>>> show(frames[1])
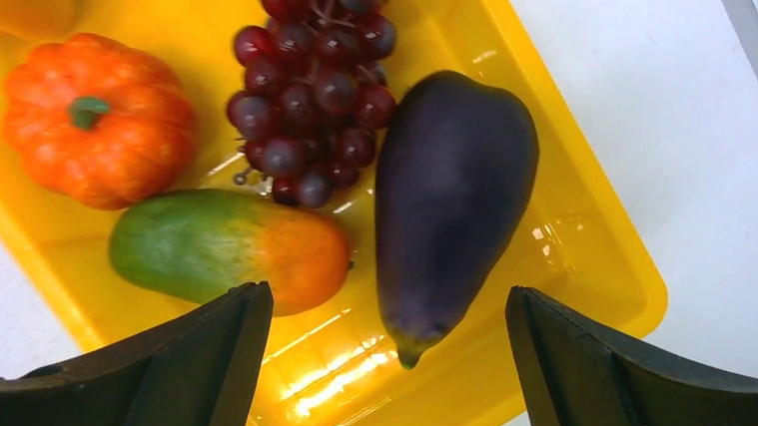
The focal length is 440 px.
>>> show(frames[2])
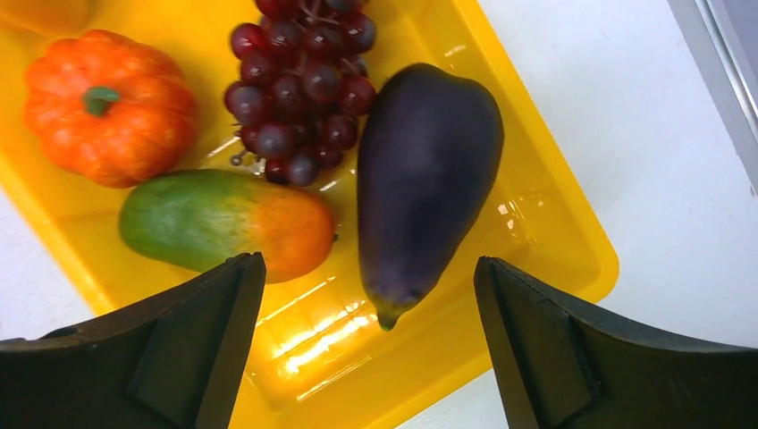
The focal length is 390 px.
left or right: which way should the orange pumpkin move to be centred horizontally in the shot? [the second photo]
right
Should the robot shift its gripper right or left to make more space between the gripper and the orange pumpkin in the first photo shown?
right
